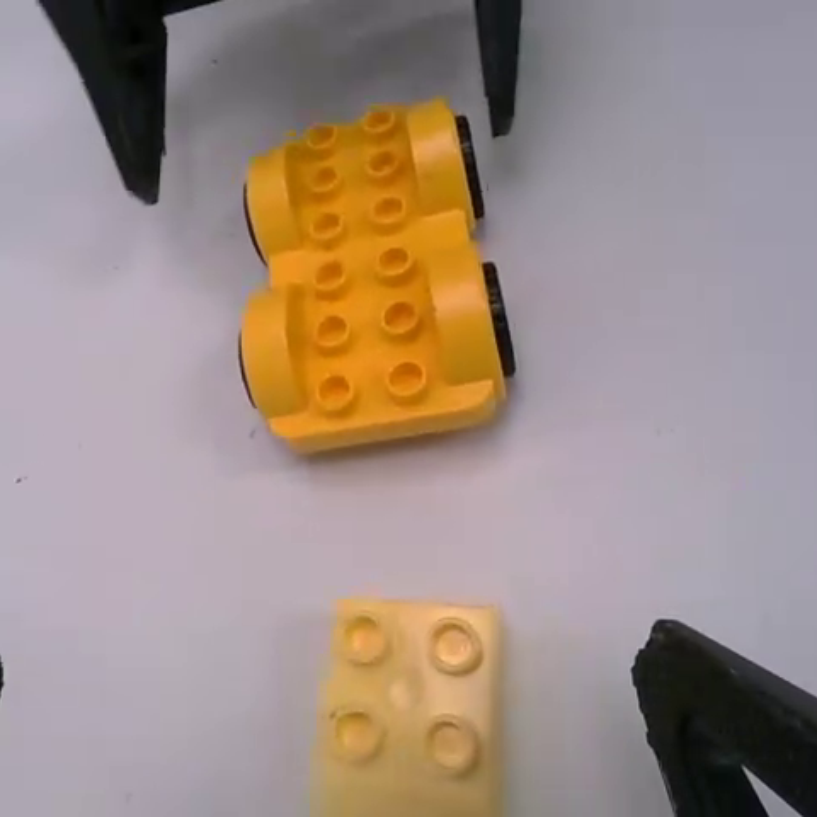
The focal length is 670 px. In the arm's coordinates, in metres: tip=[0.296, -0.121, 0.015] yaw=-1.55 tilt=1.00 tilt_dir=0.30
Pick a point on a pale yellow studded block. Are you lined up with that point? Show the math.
Pale yellow studded block: at (407, 734)
Where the gripper would land, going straight down: (382, 678)
Offset right in the picture ≈ 0.005 m
Offset up in the picture ≈ -0.010 m
Picture right, in the arm's axes = (cos(yaw), sin(yaw)) = (cos(-1.55), sin(-1.55)) = (0.021, -1.000)
Picture up, in the arm's axes = (-sin(yaw), cos(yaw)) = (1.000, 0.021)
Move = offset right × picture right + offset up × picture up = 0.005 × (0.021, -1.000) + (-0.010) × (1.000, 0.021) = (-0.010, -0.005) m
Target = tip + move = (0.296, -0.121) + (-0.010, -0.005) = (0.286, -0.126) m
Length of the move = √((-0.010)² + (-0.005)²) = 0.011 m
Lined up (within 0.02 m)? 0.011 < 0.02, so yes
